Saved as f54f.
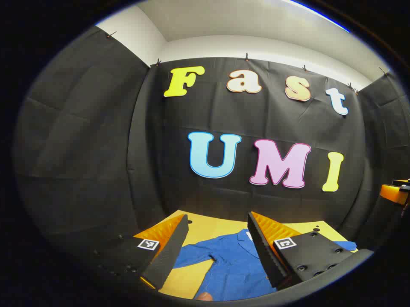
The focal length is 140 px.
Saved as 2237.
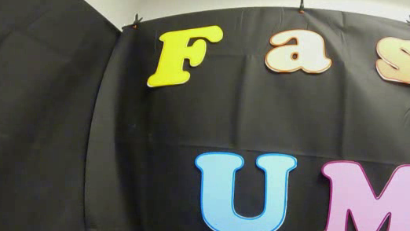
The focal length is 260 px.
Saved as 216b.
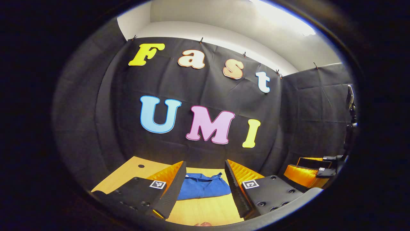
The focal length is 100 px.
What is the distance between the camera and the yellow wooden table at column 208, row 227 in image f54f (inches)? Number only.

27.7

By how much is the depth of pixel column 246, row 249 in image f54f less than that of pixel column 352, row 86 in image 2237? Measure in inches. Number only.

11.4

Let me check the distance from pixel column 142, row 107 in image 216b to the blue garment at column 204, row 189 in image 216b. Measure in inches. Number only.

33.1

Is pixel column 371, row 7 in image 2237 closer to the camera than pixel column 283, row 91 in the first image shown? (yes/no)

no

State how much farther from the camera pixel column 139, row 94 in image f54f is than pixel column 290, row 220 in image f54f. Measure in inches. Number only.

8.8

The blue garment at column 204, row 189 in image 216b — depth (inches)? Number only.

19.5

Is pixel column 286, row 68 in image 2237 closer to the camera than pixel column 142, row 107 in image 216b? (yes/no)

no

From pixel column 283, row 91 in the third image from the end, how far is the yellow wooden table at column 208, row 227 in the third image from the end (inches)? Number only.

44.0

